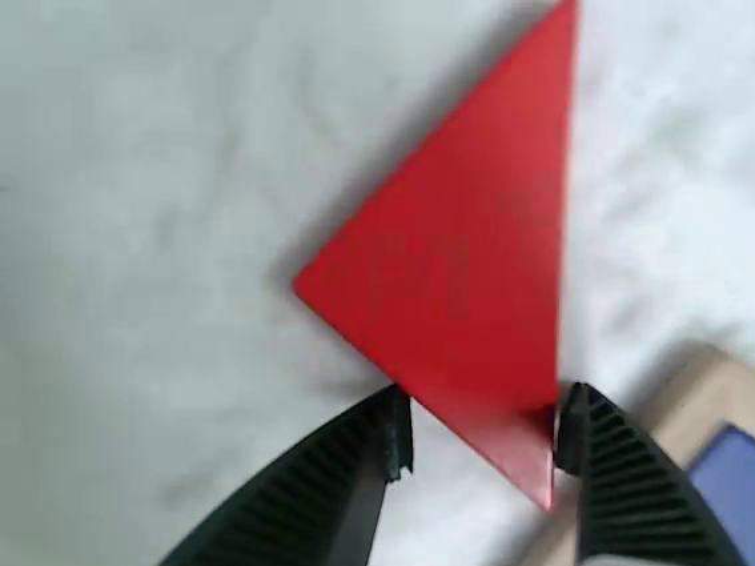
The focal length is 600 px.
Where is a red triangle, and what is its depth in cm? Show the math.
Location: (436, 280)
Endpoints: (331, 243), (560, 254)
Size in the image = sqrt((560 - 331)**2 + (254 - 243)**2) = 229 px
Real size ~ 4.7 cm
Distance = focal length * real size / size in the image = 600 * 4.7 / 229 = 12.3 cm
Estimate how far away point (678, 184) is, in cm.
11.7
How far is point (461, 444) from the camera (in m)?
0.137
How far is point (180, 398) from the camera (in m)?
0.136
